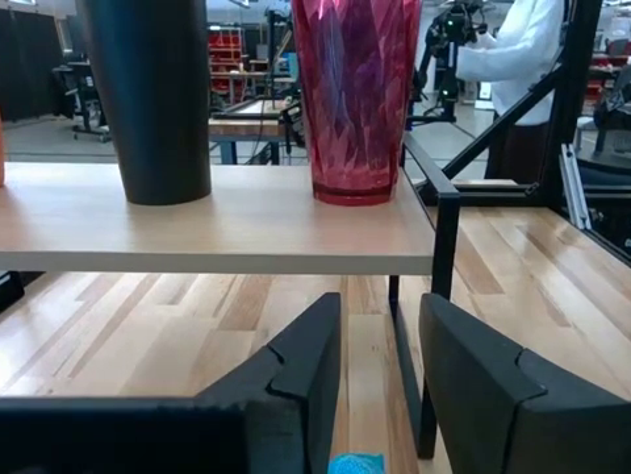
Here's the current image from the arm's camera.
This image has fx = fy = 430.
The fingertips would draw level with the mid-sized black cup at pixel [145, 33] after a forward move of 17.2 centimeters.
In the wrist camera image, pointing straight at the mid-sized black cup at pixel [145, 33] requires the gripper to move up.
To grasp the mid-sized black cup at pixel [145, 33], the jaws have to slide left.
